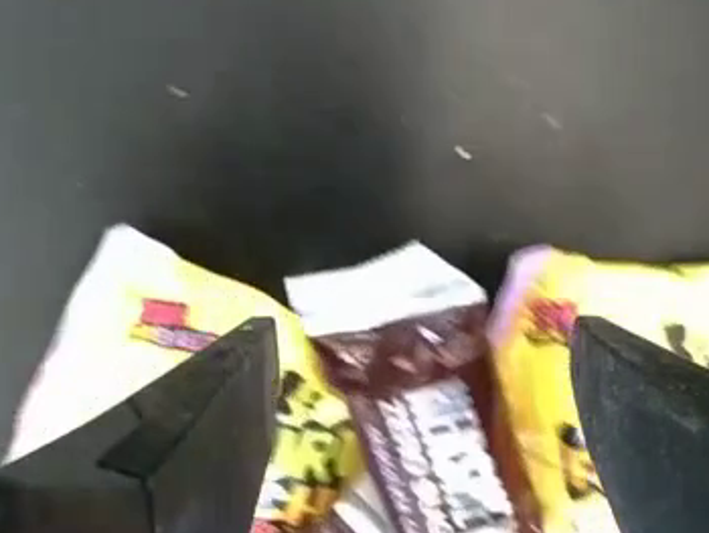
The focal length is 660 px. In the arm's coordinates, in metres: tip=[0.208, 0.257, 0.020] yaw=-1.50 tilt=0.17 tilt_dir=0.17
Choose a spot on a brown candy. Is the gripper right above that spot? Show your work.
Brown candy: at (434, 434)
Going straight down, the gripper lands at: (425, 330)
Error right in the picture ≈ 0.002 m
Error up in the picture ≈ -0.018 m
Picture right, in the arm's axes = (cos(yaw), sin(yaw)) = (cos(-1.50), sin(-1.50)) = (0.071, -0.997)
Picture up, in the arm's axes = (-sin(yaw), cos(yaw)) = (0.997, 0.071)
Move = error right × picture right + error up × picture up = 0.002 × (0.071, -0.997) + (-0.018) × (0.997, 0.071) = (-0.018, -0.003) m
New position = tip + move = (0.208, 0.257) + (-0.018, -0.003) = (0.190, 0.254) m
Distance to move = √((-0.018)² + (-0.003)²) = 0.018 m
Lined up (within 0.02 m)? 0.018 < 0.02, so yes
